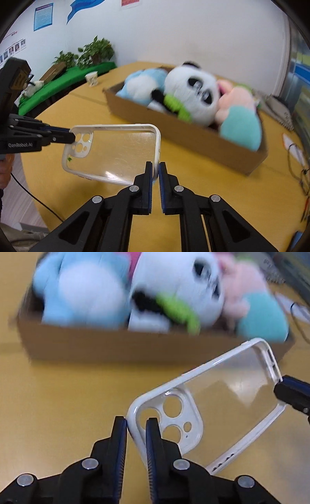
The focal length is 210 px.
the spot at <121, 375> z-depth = 283 mm
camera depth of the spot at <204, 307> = 278 mm
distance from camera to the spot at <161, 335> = 239 mm
